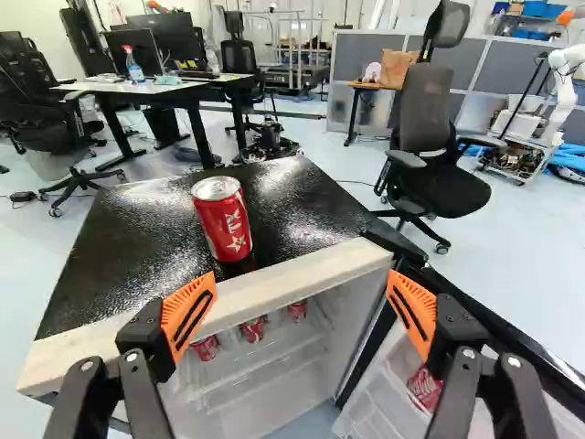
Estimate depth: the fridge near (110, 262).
~29.0 centimeters
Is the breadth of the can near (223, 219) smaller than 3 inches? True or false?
True
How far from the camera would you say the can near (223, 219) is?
~25.1 centimeters
